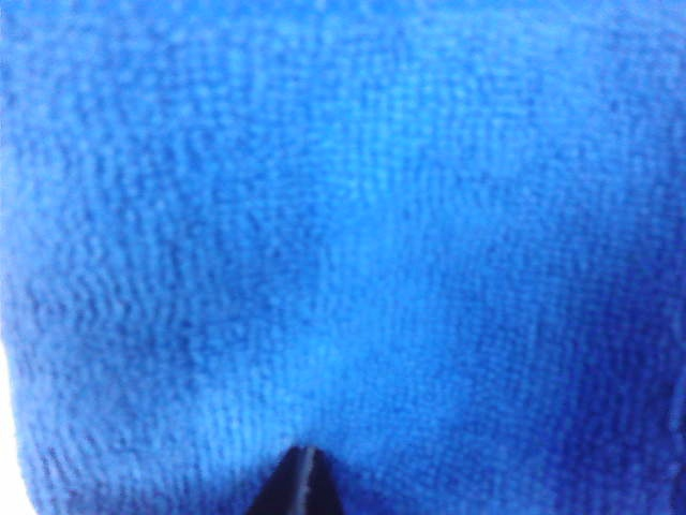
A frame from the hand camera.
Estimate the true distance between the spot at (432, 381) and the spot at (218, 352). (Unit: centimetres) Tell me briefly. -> From the spot at (432, 381) to the spot at (218, 352) it is 4.3 cm.
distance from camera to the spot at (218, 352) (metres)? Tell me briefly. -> Measured from the camera, the spot at (218, 352) is 0.088 m away.
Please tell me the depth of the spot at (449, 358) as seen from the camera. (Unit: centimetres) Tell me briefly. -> The camera sees the spot at (449, 358) at a depth of 9.7 cm.
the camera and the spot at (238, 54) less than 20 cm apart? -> yes
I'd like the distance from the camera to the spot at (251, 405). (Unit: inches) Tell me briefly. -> From where the picture was taken, the spot at (251, 405) is about 3.7 in away.
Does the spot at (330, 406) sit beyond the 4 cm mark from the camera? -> yes
